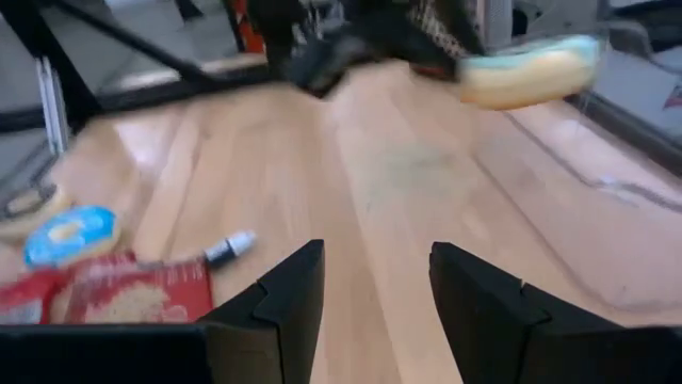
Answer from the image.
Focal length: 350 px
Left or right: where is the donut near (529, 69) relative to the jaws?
Pretty sure it's right.
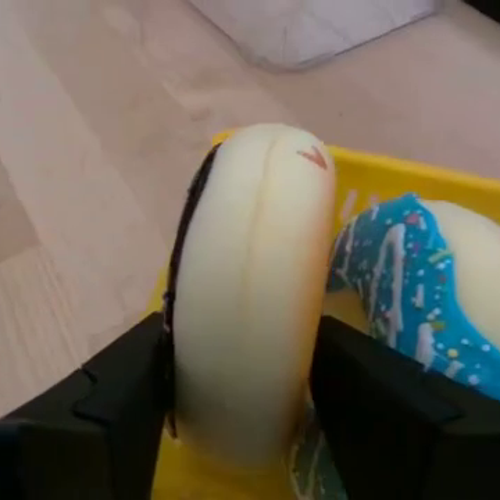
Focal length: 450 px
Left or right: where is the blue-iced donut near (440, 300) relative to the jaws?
Pretty sure it's right.
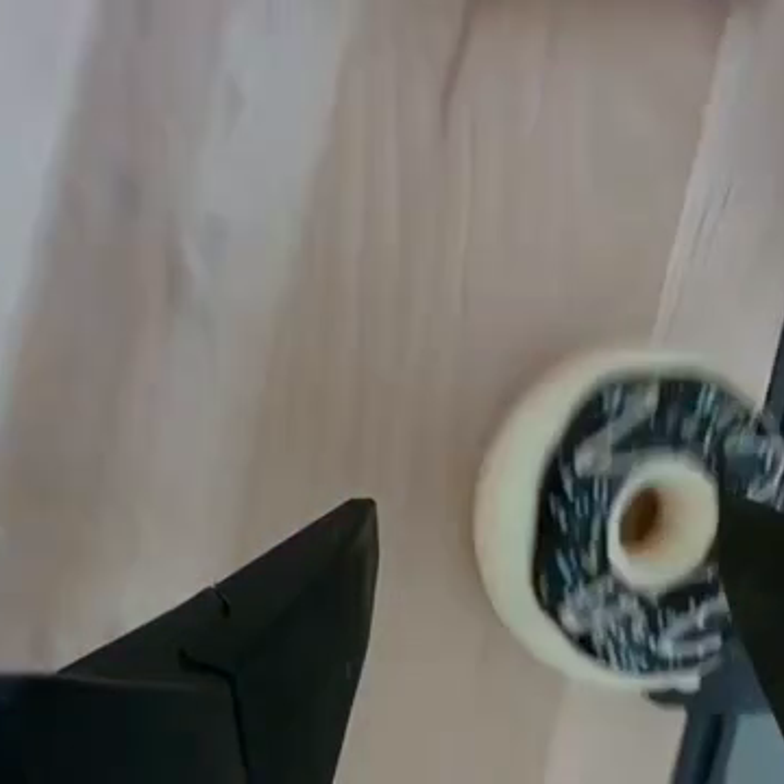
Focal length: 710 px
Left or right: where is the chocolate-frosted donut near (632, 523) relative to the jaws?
Pretty sure it's right.
